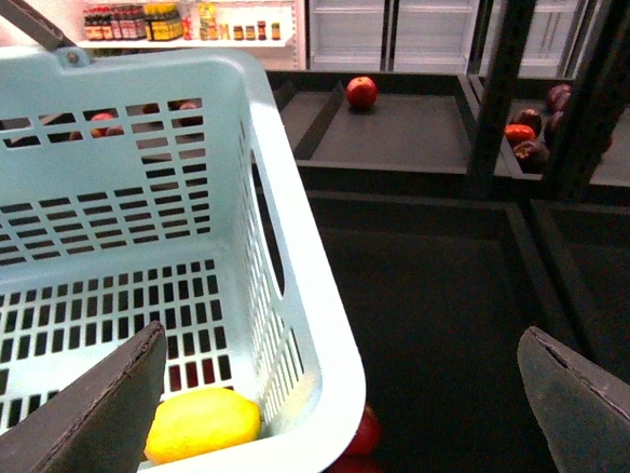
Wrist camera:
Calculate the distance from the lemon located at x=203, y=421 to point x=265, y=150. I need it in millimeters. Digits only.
183
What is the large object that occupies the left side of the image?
It is a pale plastic basket with slotted sides.
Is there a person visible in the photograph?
No, there is no person visible in the photograph.
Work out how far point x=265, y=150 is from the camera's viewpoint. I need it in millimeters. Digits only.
255
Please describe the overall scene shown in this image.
The image shows what appears to be a grocery store setting, with dark display bins, some of which hold red and dark produce. A pale slotted basket containing a yellow item stands in the left foreground, and the fingers of a gripper are visible at the lower edges. Shelves of small, colourful packaged goods can be seen in the background.
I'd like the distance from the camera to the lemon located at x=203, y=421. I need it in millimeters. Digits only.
284
